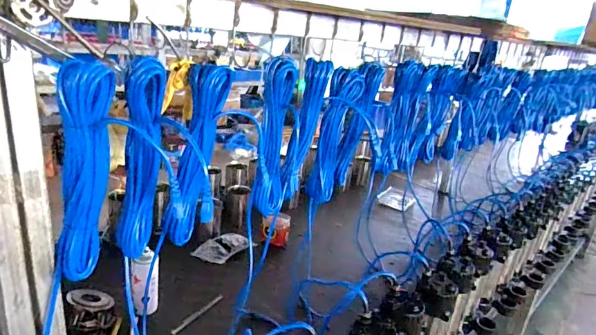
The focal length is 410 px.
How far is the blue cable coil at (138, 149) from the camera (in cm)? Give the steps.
Edge pixels: (147, 55), (135, 258)
True size ≈ 33.3 cm
Size in the image = √((147 − 135)² + (258 − 55)²) = 203 px
Depth = focal length × true size / size in the image = 410 × 33.3 / 203 = 67.3 cm
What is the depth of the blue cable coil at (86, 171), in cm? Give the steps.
Edge pixels: (85, 60), (85, 279)
True size ≈ 32.1 cm
Size in the image = 279 − 60 = 219 px
Depth = focal length × true size / size in the image = 410 × 32.1 / 219 = 60.1 cm
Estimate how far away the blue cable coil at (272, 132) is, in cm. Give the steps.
Edge pixels: (281, 56), (269, 215)
True size ≈ 35.0 cm
Size in the image = √((281 − 269)² + (215 − 56)²) = 159 px
Depth = focal length × true size / size in the image = 410 × 35.0 / 159 = 90.3 cm
